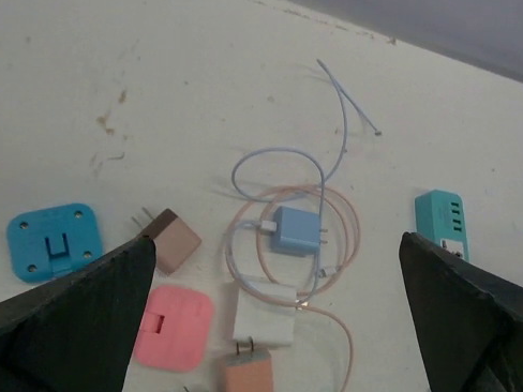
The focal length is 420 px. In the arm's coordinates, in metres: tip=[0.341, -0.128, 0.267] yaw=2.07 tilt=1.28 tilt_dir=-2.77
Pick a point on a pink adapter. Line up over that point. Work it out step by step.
Pink adapter: pixel (172, 326)
Where the gripper would land: (178, 306)
Gap right in the picture ≈ -0.004 m
Gap up in the picture ≈ -0.016 m
Picture right, in the arm's axes = (cos(yaw), sin(yaw)) = (cos(2.07), sin(2.07)) = (-0.479, 0.878)
Picture up, in the arm's axes = (-sin(yaw), cos(yaw)) = (-0.878, -0.479)
Move = gap right × picture right + gap up × picture up = -0.004 × (-0.479, 0.878) + (-0.016) × (-0.878, -0.479) = (0.016, 0.004) m
New position = tip + move = (0.341, -0.128) + (0.016, 0.004) = (0.357, -0.124) m
Length of the move = √(0.016² + 0.004²) = 0.016 m
Already lined up (within 0.02 m)? 0.016 < 0.02, so yes
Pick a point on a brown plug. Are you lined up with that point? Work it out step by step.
Brown plug: pixel (172, 239)
Where the gripper would land: (178, 306)
Gap right in the picture ≈ -0.013 m
Gap up in the picture ≈ 0.055 m
Picture right, in the arm's axes = (cos(yaw), sin(yaw)) = (cos(2.07), sin(2.07)) = (-0.479, 0.878)
Picture up, in the arm's axes = (-sin(yaw), cos(yaw)) = (-0.878, -0.479)
Move = gap right × picture right + gap up × picture up = -0.013 × (-0.479, 0.878) + 0.055 × (-0.878, -0.479) = (-0.042, -0.038) m
New position = tip + move = (0.341, -0.128) + (-0.042, -0.038) = (0.299, -0.166) m
Length of the move = √((-0.042)² + (-0.038)²) = 0.057 m
Lined up (within 0.02 m)? 0.057 ≥ 0.02, so no
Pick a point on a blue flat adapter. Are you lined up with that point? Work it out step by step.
Blue flat adapter: pixel (54, 241)
Where the gripper would land: (178, 306)
Gap right in the picture ≈ -0.104 m
Gap up in the picture ≈ 0.046 m
Picture right, in the arm's axes = (cos(yaw), sin(yaw)) = (cos(2.07), sin(2.07)) = (-0.479, 0.878)
Picture up, in the arm's axes = (-sin(yaw), cos(yaw)) = (-0.878, -0.479)
Move = gap right × picture right + gap up × picture up = -0.104 × (-0.479, 0.878) + 0.046 × (-0.878, -0.479) = (0.009, -0.113) m
New position = tip + move = (0.341, -0.128) + (0.009, -0.113) = (0.350, -0.241) m
Length of the move = √(0.009² + (-0.113)²) = 0.113 m
Lined up (within 0.02 m)? 0.113 ≥ 0.02, so no
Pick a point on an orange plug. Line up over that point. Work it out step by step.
Orange plug: pixel (249, 383)
Where the gripper would land: (178, 306)
Gap right in the picture ≈ 0.061 m
Gap up in the picture ≈ -0.060 m
Picture right, in the arm's axes = (cos(yaw), sin(yaw)) = (cos(2.07), sin(2.07)) = (-0.479, 0.878)
Picture up, in the arm's axes = (-sin(yaw), cos(yaw)) = (-0.878, -0.479)
Move = gap right × picture right + gap up × picture up = 0.061 × (-0.479, 0.878) + (-0.060) × (-0.878, -0.479) = (0.023, 0.082) m
New position = tip + move = (0.341, -0.128) + (0.023, 0.082) = (0.364, -0.046) m
Length of the move = √(0.023² + 0.082²) = 0.085 m
Already lined up (within 0.02 m)? 0.085 ≥ 0.02, so no
